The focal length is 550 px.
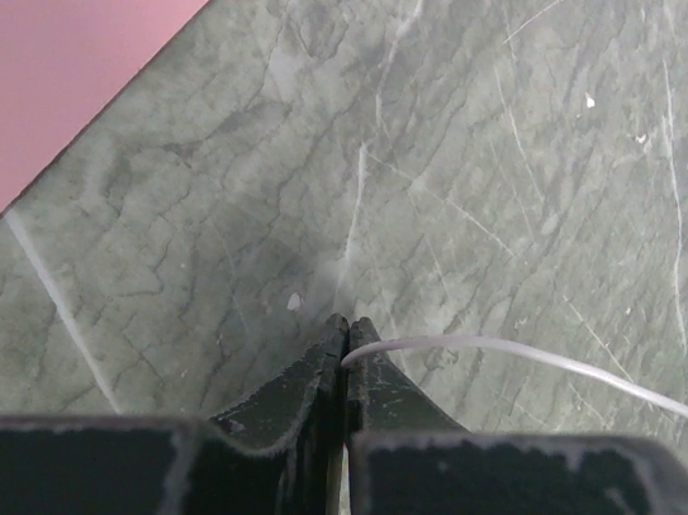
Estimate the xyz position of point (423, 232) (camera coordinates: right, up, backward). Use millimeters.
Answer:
(24, 8, -164)

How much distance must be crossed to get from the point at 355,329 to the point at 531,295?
87mm

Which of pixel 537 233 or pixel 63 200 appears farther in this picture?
pixel 537 233

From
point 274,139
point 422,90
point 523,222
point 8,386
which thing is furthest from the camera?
point 523,222

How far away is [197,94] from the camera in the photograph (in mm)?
128

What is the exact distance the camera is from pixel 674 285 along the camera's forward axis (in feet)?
0.780

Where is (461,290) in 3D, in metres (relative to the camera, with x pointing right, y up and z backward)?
(0.038, -0.011, -0.174)

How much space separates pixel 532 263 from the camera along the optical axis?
19.0 cm

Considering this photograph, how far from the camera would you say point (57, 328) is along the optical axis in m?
0.119

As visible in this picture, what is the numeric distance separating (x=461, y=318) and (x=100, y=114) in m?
0.118

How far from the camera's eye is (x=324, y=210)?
0.147 meters

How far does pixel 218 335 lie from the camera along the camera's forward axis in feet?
0.447

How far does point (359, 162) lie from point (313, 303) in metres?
0.040

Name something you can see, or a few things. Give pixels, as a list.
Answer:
- thin white cable (507, 348)

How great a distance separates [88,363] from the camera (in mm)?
122

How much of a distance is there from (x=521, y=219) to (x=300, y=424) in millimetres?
133

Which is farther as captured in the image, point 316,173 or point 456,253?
point 456,253

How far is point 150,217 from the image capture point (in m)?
0.126
